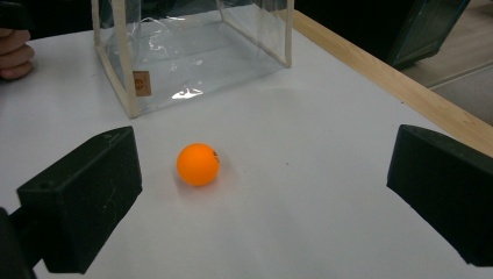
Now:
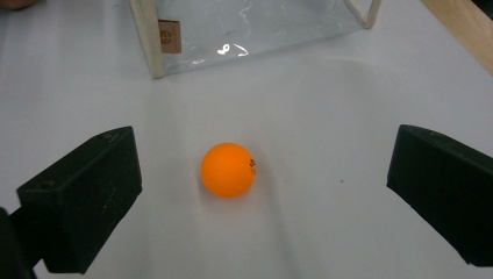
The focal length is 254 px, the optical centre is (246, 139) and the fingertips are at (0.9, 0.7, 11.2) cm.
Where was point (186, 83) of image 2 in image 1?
[157, 118]
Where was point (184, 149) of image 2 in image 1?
[161, 161]
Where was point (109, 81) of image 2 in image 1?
[94, 125]
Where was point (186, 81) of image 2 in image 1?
[157, 117]
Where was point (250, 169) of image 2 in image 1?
[214, 157]
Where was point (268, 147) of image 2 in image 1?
[227, 150]
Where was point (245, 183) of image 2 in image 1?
[212, 167]
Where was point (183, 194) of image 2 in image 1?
[164, 193]
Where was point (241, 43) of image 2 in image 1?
[196, 87]
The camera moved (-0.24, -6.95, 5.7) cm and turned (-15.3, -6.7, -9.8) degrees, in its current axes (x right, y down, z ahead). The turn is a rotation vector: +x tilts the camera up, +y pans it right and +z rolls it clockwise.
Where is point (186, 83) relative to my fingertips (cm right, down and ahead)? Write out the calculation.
In image 1: (157, 118)
Lens distortion: small
Corrected for the turn = (157, 118) rotated by (15.3, 6.7, 9.8) degrees = (195, 35)
Shift in y = 35 - 83 = -48 px
Pixels from centre = 35 - 139 = -104 px
Depth = (focal length · move down - pixels from centre · move ahead) / shift = (254 · (-6.95) - (-104) · 5.7) / (-48) = (-1765.3 - (-592.8)) / (-48) = -1172.5 / (-48) = 24.4 cm
Right of the camera = (x - centre x) · depth / focal length = (186 - 246) · 24.4 / 254 = -5.8 cm
Down from the camera = (y - centre y) · depth / focal length = (83 - 139) · 24.4 / 254 = -5.4 cm
Offset = (right, down, depth) - fingertips = (-5.8, -5.4, 24.4) - (0.9, 0.7, 11.2) = (-6.7, -6.1, 13.2) cm
If I closed now, would that point be between the fingertips? no
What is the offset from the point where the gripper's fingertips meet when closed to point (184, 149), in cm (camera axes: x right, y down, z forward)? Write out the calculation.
In image 1: (161, 161)
Lens distortion: small
Corrected for the turn = (161, 161) rotated by (15.3, 6.7, 9.8) degrees = (195, 81)
Shift in y = 81 - 149 = -68 px
Pixels from centre = 81 - 139 = -58 px
Depth = (focal length · move down - pixels from centre · move ahead) / shift = (254 · (-6.95) - (-58) · 5.7) / (-68) = (-1765.3 - (-330.6)) / (-68) = -1434.7 / (-68) = 21.1 cm
Right of the camera = (x - centre x) · depth / focal length = (184 - 246) · 21.1 / 254 = -5.2 cm
Down from the camera = (y - centre y) · depth / focal length = (149 - 139) · 21.1 / 254 = 0.8 cm
Offset = (right, down, depth) - fingertips = (-5.2, 0.8, 21.1) - (0.9, 0.7, 11.2) = (-6.1, 0.1, 9.9) cm
If I closed now, would that point be between the fingertips? no
